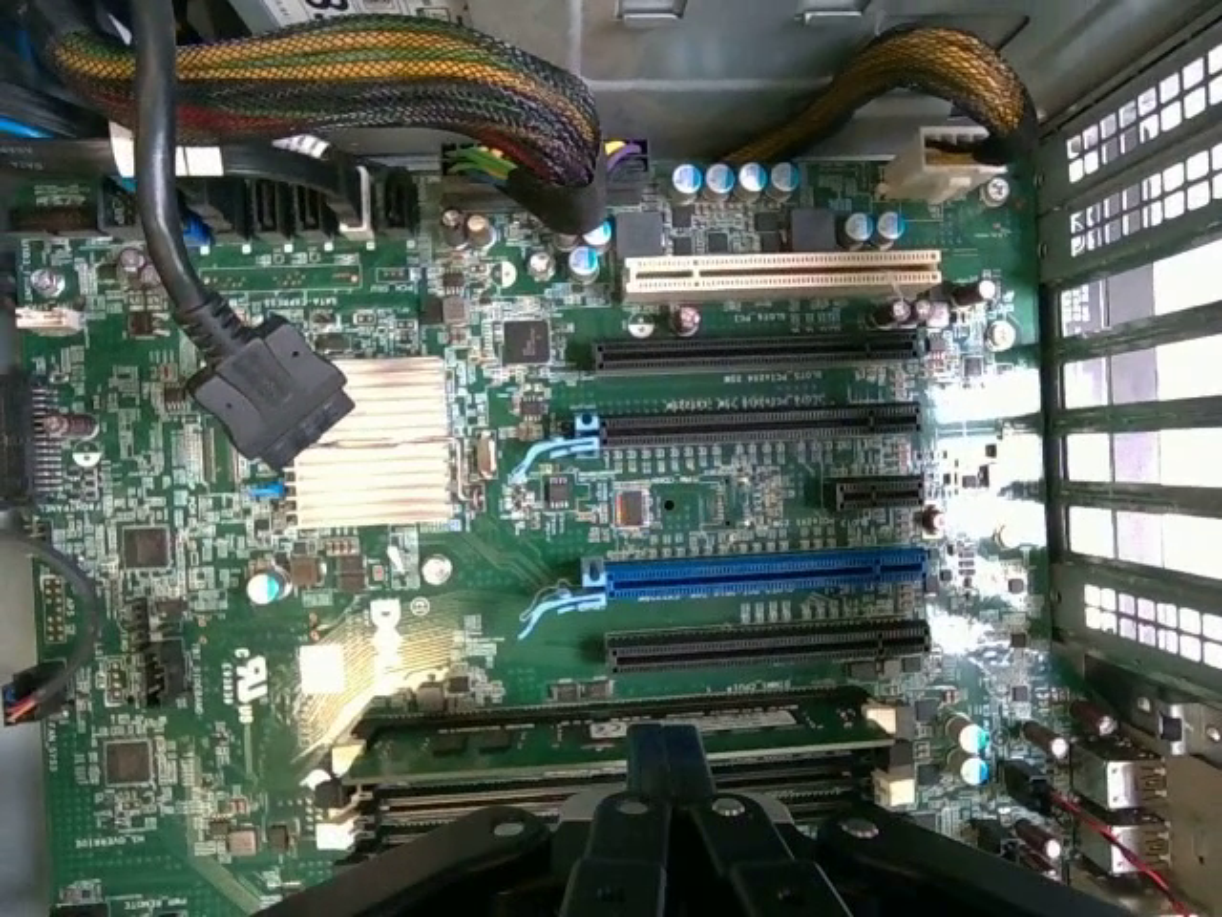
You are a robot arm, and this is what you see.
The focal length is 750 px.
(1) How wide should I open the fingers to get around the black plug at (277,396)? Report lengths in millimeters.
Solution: 24 millimeters.
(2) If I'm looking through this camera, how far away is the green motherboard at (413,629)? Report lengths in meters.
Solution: 0.209 meters.
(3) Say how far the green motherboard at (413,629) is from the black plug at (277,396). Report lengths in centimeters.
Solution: 9.0 centimeters.
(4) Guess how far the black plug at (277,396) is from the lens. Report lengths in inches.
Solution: 5.6 inches.
